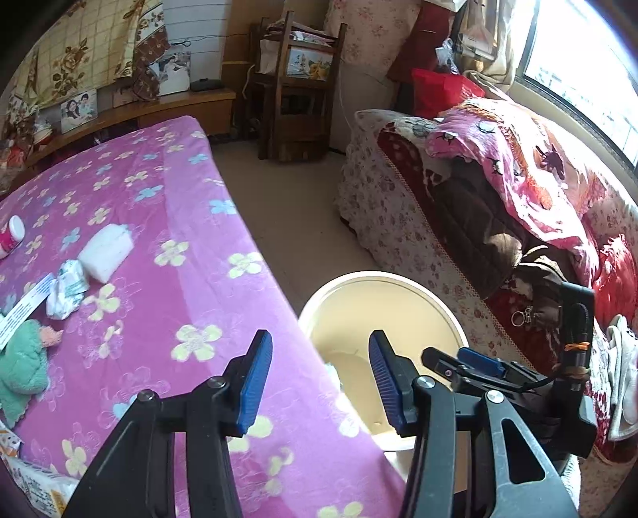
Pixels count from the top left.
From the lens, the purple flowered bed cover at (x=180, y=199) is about 27.9 centimetres away.
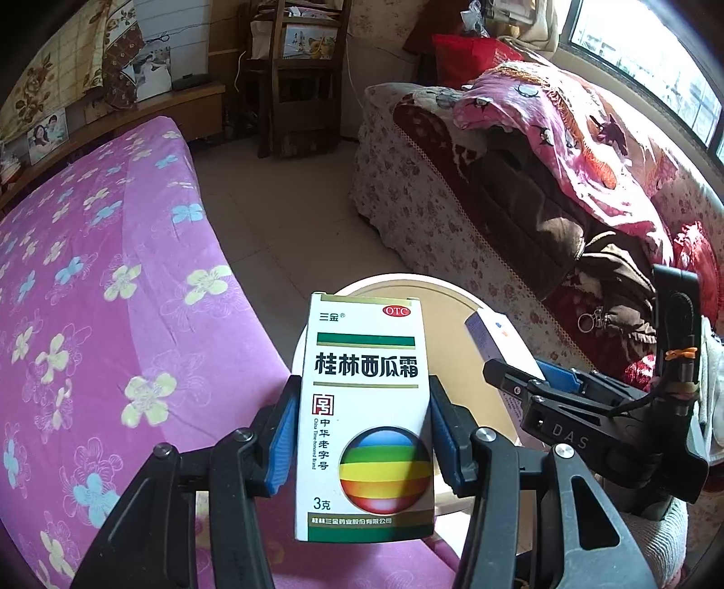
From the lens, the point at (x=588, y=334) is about 37.3 centimetres away.
